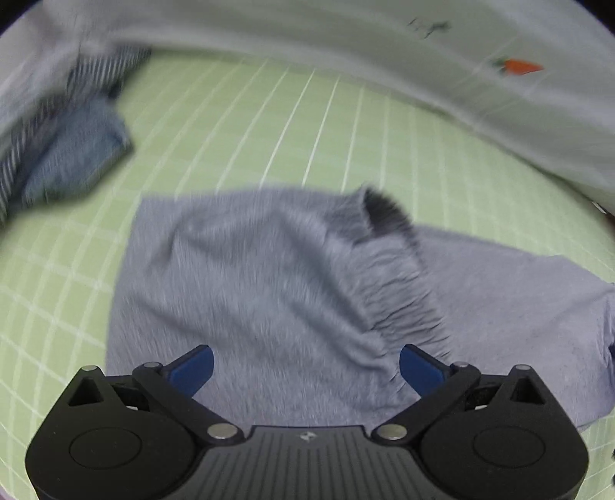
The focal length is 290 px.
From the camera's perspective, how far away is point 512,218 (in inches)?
12.00

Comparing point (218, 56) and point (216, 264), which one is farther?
point (218, 56)

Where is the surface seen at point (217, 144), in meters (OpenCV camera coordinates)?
(-0.098, -0.149, 0.281)

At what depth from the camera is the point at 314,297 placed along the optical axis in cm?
19.7

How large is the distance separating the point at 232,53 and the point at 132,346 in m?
0.447

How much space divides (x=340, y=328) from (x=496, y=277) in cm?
18.9

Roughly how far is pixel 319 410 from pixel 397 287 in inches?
4.18

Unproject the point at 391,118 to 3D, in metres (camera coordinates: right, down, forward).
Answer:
(0.116, -0.219, 0.336)

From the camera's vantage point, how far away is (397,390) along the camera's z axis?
201 mm

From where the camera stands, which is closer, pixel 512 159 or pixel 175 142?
pixel 175 142

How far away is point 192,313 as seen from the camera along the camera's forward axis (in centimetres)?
18.5

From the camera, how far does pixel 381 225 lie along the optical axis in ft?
0.670

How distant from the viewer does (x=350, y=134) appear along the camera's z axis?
310 mm

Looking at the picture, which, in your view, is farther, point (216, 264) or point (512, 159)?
point (512, 159)

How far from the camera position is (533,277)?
0.260m

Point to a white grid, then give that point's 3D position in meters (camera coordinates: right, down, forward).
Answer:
(231, 127), at (-0.088, -0.177, 0.293)

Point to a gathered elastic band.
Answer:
(398, 285)

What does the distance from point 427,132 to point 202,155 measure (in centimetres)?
29.4

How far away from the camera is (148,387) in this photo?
7.5 centimetres
